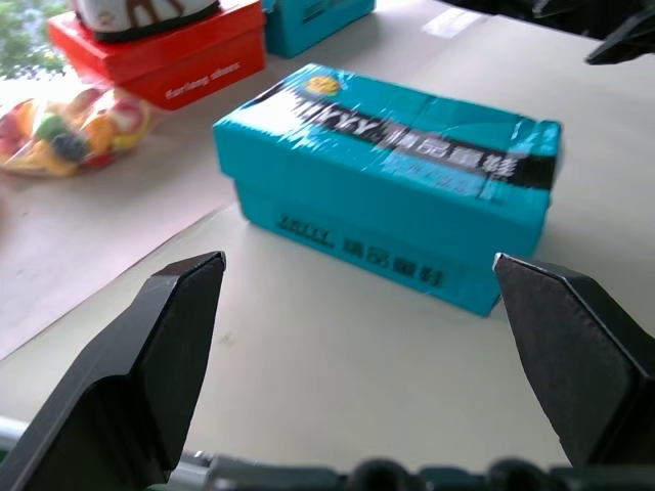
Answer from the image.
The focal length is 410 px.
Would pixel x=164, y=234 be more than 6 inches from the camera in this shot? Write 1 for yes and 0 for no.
1
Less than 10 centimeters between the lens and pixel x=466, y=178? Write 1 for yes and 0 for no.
0
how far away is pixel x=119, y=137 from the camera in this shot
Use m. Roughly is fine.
0.39 meters
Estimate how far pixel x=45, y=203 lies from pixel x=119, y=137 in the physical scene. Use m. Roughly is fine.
0.09 meters
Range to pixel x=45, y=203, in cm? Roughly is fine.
36 centimeters
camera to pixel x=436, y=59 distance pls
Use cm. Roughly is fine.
53 centimeters
